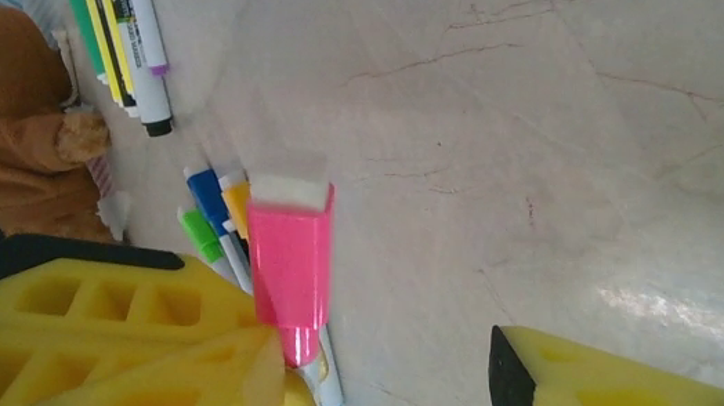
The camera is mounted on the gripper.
Measured against the claw, the pink cap lies left.
The approach-axis offset between the TCP and the brown teddy bear is 31.1 cm.
I need to move sideways to line up with the brown teddy bear, and the move is 28.6 cm to the left.
